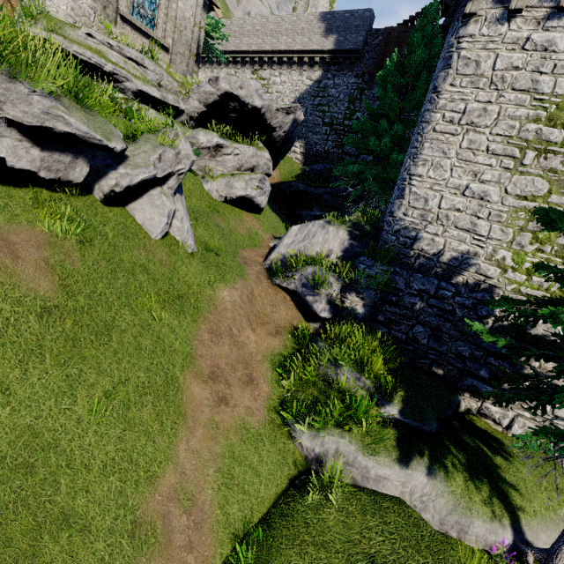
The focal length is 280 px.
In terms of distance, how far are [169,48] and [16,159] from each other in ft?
42.5

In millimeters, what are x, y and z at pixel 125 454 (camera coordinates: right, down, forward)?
(-2407, 2651, 4340)

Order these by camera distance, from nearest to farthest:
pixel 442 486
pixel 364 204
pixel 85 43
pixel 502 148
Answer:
pixel 442 486 → pixel 502 148 → pixel 85 43 → pixel 364 204

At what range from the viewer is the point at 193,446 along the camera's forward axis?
5082 millimetres

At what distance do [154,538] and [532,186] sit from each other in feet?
35.7

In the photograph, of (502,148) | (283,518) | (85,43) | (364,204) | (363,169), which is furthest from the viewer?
(364,204)

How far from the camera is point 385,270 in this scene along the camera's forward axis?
28.8ft

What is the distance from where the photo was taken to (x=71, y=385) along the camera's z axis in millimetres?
4355

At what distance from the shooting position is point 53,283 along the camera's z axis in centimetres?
486

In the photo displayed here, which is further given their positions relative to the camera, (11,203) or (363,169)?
(363,169)

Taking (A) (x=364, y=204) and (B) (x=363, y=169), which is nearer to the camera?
(B) (x=363, y=169)

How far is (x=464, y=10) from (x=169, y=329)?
36.5 ft

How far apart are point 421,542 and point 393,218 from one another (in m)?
7.90

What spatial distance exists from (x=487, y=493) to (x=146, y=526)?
21.5 feet

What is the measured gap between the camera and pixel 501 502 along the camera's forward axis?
5.82 metres

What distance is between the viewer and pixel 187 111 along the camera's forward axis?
509 inches

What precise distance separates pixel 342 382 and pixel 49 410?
575 centimetres

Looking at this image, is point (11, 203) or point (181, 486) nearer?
point (181, 486)

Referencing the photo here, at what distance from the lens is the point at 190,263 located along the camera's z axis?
26.2 feet

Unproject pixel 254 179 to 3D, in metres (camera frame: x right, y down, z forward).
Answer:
(-1.32, -4.87, 13.37)

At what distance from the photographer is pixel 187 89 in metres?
15.2

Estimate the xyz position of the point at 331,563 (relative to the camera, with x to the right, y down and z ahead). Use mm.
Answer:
(791, 4473, 4480)

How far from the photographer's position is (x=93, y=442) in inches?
164
